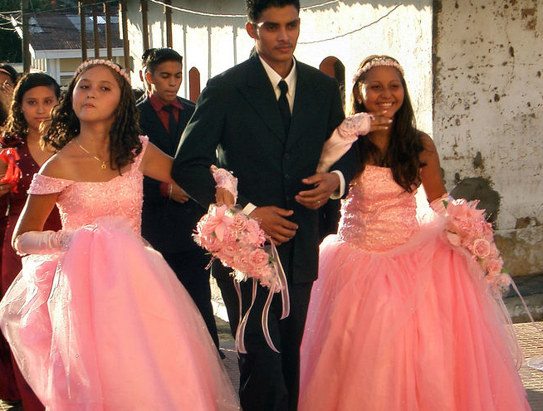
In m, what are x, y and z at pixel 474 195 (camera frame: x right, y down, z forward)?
(2.25, -0.11, 10.03)

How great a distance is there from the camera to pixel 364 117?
4.65 metres

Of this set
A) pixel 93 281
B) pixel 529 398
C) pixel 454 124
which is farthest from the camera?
pixel 454 124

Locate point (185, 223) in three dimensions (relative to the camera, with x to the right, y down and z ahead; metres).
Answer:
(-0.65, 0.14, 6.77)

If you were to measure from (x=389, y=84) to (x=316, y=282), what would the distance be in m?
1.17

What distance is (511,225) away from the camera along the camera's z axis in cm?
1019

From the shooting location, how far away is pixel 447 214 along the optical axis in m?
4.92

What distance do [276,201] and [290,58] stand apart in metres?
0.72

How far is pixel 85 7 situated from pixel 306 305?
16.5m

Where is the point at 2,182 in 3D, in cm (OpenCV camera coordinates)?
(-166, -14, 555)

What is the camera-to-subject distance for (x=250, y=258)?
4151 millimetres

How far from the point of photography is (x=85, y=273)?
4344mm

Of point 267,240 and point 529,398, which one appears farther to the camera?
point 529,398

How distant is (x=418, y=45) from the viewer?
9844 millimetres

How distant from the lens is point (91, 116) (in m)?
4.63

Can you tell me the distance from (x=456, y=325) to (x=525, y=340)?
3134mm

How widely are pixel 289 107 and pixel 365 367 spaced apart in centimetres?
138

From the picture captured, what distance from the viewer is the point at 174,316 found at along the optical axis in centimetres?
432

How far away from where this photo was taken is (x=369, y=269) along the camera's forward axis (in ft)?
16.0

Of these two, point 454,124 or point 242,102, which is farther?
point 454,124

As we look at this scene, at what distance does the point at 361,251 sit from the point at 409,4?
566 cm

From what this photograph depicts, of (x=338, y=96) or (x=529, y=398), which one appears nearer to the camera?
(x=338, y=96)

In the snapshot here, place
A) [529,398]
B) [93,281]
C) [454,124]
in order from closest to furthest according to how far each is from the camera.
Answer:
[93,281] < [529,398] < [454,124]
